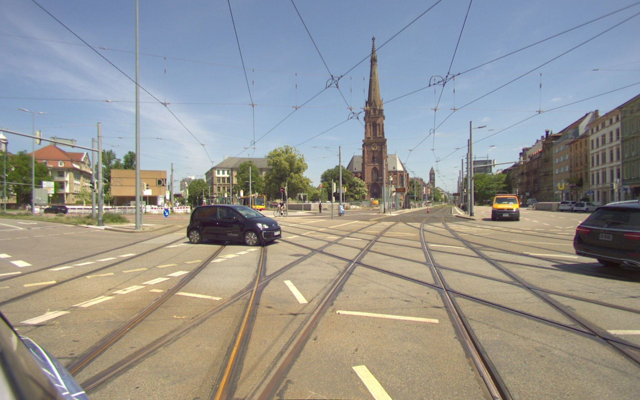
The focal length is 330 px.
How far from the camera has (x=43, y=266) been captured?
26.2ft

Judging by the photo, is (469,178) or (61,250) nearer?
(61,250)

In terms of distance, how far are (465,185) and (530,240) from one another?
106 feet

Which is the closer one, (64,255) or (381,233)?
(64,255)

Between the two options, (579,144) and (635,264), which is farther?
(579,144)

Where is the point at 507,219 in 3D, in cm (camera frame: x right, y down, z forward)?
(1482, 152, 2563)

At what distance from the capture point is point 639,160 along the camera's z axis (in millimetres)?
50652

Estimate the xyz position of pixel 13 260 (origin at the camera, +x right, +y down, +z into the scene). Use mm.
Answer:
(-8291, 1653, 9153)

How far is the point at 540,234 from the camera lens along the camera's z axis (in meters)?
14.0

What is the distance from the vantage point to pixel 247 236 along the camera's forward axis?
38.6ft

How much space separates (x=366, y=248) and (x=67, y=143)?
2229cm

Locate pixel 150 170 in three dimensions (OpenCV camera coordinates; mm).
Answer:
(-30695, -5077, 62210)

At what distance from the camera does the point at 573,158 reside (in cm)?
7716

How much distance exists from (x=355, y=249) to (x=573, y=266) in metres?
5.22

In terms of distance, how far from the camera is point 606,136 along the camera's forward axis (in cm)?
6081

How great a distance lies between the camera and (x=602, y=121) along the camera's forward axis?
203 feet

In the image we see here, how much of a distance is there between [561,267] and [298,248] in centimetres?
662

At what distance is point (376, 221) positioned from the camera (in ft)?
85.0

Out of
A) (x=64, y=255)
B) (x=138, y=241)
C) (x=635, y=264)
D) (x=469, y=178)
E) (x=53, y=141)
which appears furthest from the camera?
(x=469, y=178)

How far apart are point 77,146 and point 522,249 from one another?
86.8 feet

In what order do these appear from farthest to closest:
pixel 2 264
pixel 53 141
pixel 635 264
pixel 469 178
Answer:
pixel 469 178 → pixel 53 141 → pixel 2 264 → pixel 635 264

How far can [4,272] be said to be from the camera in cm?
724

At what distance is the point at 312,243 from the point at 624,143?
6802cm
